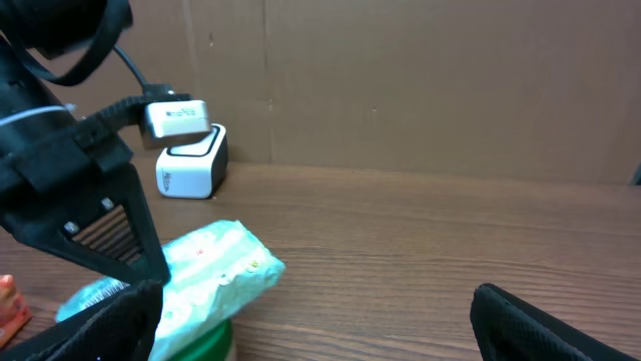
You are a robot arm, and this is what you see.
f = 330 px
- So is the green lid left of the fingers, or right of them?
- Left for the green lid.
- Could you estimate how far the teal packet is from the fingertips of the gripper? Answer in centimetres. Roughly is fine.
- I estimate 13 centimeters.
- Robot, how far forward along the gripper's axis is the green lid from your fingertips? Answer in centimetres. Roughly is fine.
- Still 6 centimeters.
